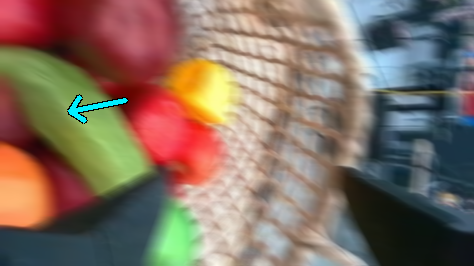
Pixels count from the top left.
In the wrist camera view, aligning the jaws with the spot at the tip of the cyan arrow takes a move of 11.3 cm to the left and 1.7 cm up.
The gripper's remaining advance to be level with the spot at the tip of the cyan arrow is 4.7 cm.
